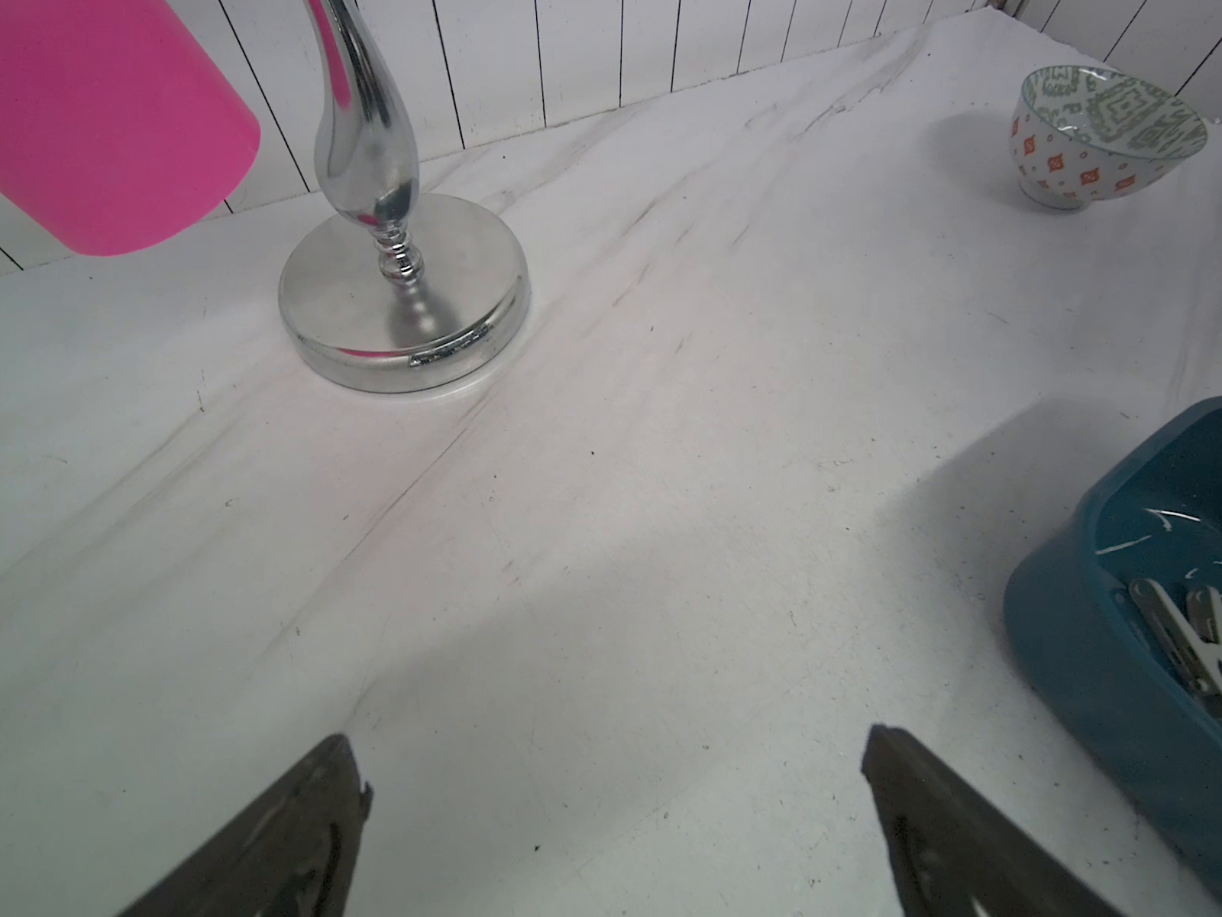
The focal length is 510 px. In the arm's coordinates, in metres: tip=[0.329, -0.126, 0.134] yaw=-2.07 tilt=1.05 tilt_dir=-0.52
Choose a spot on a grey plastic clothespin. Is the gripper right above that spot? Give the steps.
Grey plastic clothespin: pixel (1197, 641)
Spot straight below the gripper: (585, 783)
Offset right in the picture: about 0.267 m
Offset up in the picture: about 0.049 m
Picture right, in the arm's axes = (cos(yaw), sin(yaw)) = (cos(-2.07), sin(-2.07)) = (-0.479, -0.878)
Picture up, in the arm's axes = (-sin(yaw), cos(yaw)) = (0.878, -0.479)
Move = offset right * picture right + offset up * picture up = 0.267 * (-0.479, -0.878) + 0.049 * (0.878, -0.479) = (-0.085, -0.258) m
Target = tip + move = (0.329, -0.126) + (-0.085, -0.258) = (0.244, -0.384) m
Distance to move = sqrt((-0.085)^2 + (-0.258)^2) = 0.272 m
Lined up (within 0.02 m)? 0.272 >= 0.02, so no
